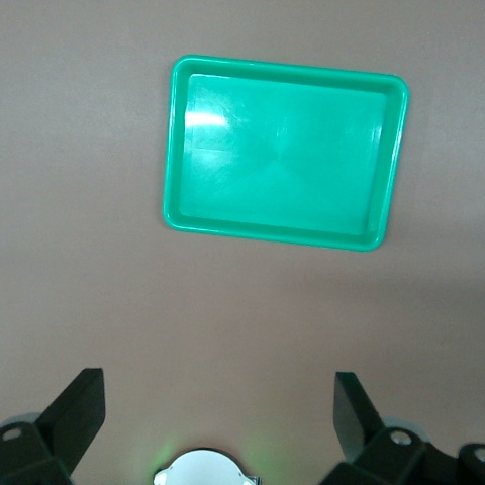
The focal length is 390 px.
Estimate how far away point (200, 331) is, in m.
0.659
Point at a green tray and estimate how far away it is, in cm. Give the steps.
Position in the image: (287, 153)
Opposite edges: (167, 142), (397, 165)
Span in the image = √((397 − 167)² + (165 − 142)²) = 231 px
True span ≈ 33.9 cm
Depth = focal length × true span ÷ span in the image = 390 × 33.9 ÷ 231 = 57.2 cm
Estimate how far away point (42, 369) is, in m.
0.686
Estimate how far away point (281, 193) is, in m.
0.604
